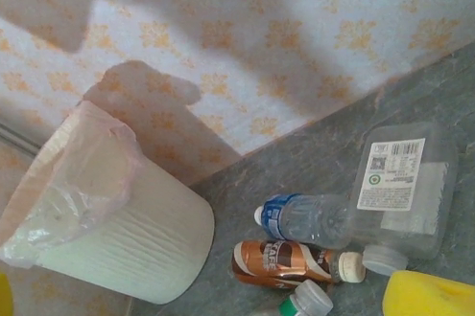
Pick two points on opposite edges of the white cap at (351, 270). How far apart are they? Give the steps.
Real size ≈ 3.1 cm
Edge pixels: (351, 252), (351, 282)
Apparent size = 282 − 252 = 30 px
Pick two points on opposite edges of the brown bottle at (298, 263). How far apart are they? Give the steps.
Real size ≈ 4.6 cm
Edge pixels: (298, 243), (298, 283)
Apparent size = 283 − 243 = 40 px
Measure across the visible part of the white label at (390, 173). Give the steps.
Real size ≈ 5.6 cm
Edge pixels: (365, 168), (416, 179)
Apparent size = √((416 − 365)² + (179 − 168)²) = 52 px
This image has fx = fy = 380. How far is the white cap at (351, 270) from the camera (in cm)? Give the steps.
Depth = focal length × real size ÷ apparent size = 380 × 3.1 ÷ 30 = 39.3 cm
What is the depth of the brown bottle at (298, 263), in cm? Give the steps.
Depth = focal length × real size ÷ apparent size = 380 × 4.6 ÷ 40 = 43.7 cm
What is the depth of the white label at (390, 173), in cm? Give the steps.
Depth = focal length × real size ÷ apparent size = 380 × 5.6 ÷ 52 = 40.9 cm
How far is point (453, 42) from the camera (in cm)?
48.1
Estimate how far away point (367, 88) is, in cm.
56.2
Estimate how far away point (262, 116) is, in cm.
64.9
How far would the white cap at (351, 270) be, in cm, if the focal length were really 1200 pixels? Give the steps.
Depth = focal length × real size ÷ apparent size = 1200 × 3.1 ÷ 30 = 124.0 cm
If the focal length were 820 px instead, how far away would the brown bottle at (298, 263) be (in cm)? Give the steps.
Depth = focal length × real size ÷ apparent size = 820 × 4.6 ÷ 40 = 94.3 cm
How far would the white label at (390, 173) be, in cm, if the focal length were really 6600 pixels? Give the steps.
Depth = focal length × real size ÷ apparent size = 6600 × 5.6 ÷ 52 = 710.8 cm
